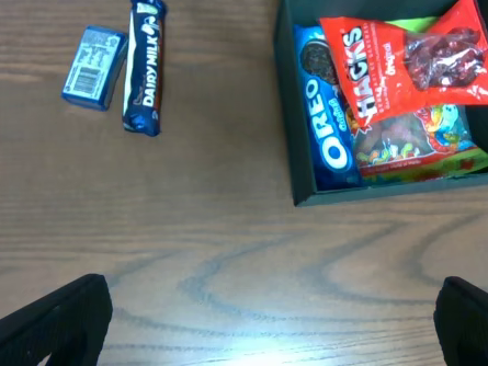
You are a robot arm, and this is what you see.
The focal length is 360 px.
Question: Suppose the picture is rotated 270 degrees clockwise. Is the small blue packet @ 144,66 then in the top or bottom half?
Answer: Bottom

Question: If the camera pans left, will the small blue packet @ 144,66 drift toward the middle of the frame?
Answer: Yes

